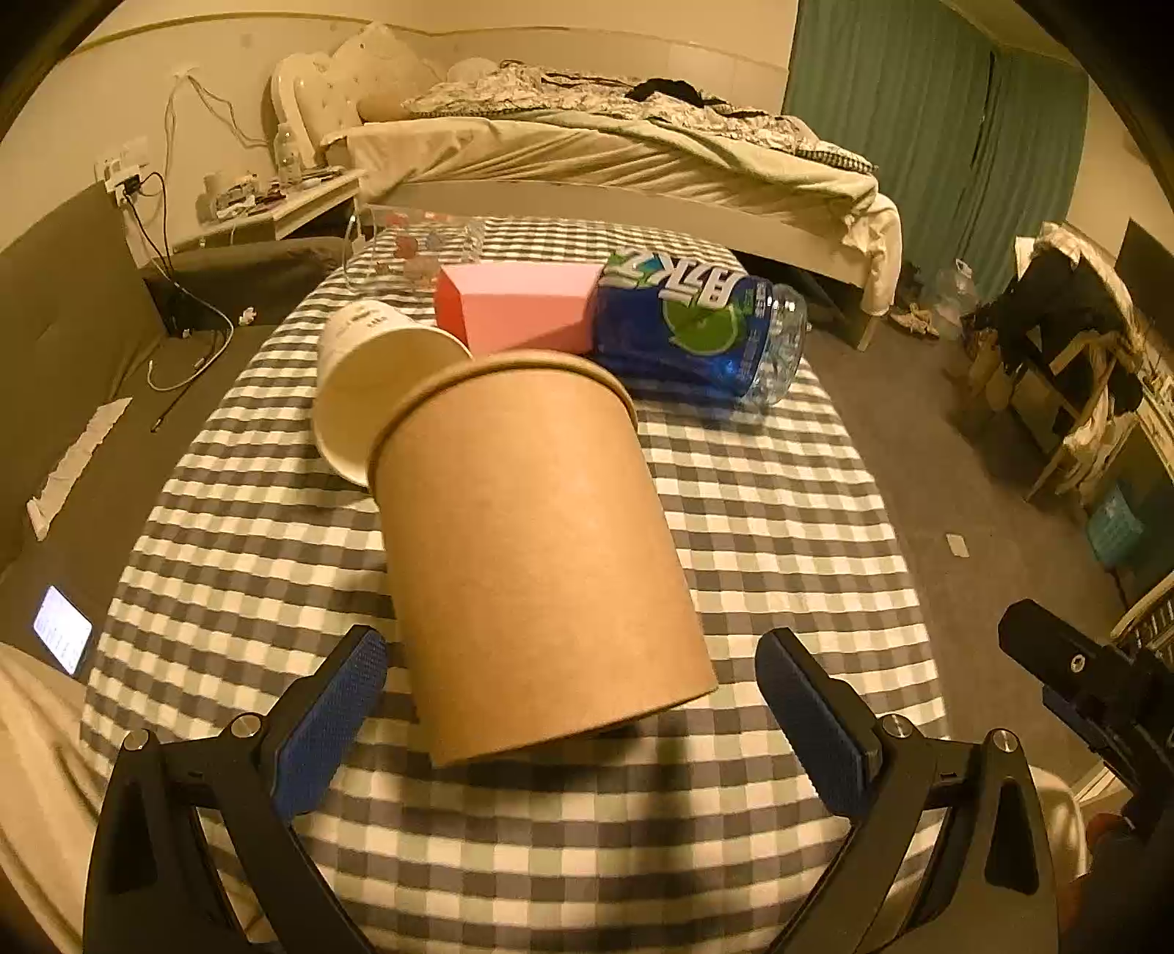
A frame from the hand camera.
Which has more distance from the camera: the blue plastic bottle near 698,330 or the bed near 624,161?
the bed
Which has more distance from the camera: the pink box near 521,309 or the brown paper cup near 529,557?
the pink box
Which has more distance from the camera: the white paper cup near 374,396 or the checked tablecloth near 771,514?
the checked tablecloth
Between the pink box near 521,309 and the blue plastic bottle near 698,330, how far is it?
about 8.7 cm
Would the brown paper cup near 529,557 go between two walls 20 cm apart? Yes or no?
yes
